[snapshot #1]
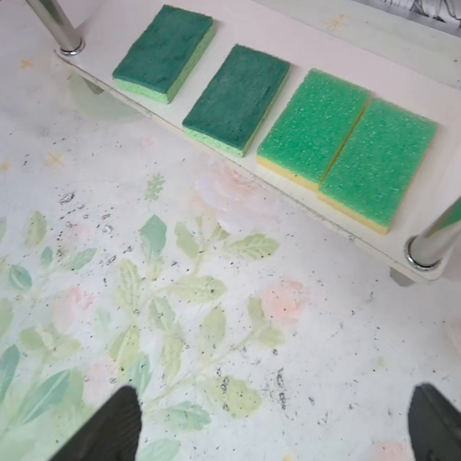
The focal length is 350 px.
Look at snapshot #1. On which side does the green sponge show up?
Left.
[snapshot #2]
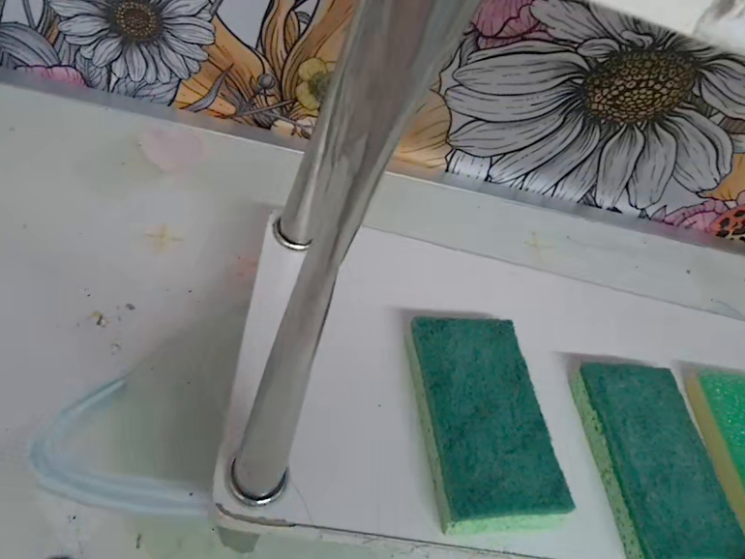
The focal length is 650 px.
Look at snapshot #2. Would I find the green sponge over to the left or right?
Right.
